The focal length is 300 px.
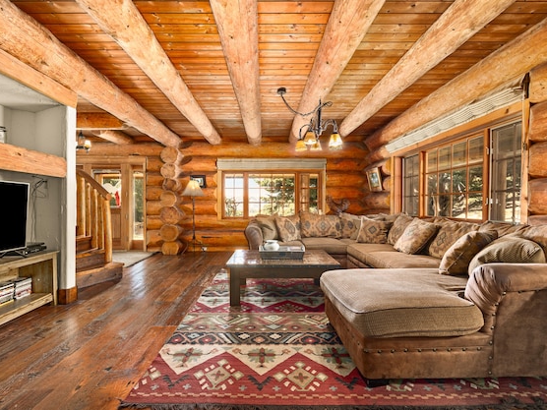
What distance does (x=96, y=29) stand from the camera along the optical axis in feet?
8.37

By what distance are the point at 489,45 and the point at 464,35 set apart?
79cm

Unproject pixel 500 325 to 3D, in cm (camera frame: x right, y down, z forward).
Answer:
(131, 70, 169)

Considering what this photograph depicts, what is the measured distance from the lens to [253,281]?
4.01m

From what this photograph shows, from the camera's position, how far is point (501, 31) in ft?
8.21

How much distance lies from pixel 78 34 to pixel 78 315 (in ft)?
8.40

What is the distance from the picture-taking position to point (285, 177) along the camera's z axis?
6.76 meters

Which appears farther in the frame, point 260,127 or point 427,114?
point 260,127

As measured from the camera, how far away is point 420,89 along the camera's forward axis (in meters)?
3.88

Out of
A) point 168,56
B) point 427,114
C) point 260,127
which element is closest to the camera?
point 168,56

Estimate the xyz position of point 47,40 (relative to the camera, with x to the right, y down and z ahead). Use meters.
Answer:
(-1.94, -1.41, 2.59)

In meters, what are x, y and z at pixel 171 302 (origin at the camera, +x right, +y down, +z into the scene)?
(-1.09, 1.04, 3.20)

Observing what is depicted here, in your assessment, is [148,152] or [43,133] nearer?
[43,133]

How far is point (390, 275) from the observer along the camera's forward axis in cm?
225

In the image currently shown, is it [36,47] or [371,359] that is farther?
[36,47]

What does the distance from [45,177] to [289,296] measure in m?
2.96

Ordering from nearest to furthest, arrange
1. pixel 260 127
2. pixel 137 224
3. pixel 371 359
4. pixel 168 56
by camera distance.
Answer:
pixel 371 359
pixel 168 56
pixel 260 127
pixel 137 224

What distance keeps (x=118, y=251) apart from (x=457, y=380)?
6.68 m

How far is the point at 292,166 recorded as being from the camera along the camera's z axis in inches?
259

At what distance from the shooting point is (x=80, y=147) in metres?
5.90

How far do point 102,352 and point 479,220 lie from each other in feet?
13.1

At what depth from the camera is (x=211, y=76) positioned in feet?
11.4

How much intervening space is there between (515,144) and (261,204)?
186 inches
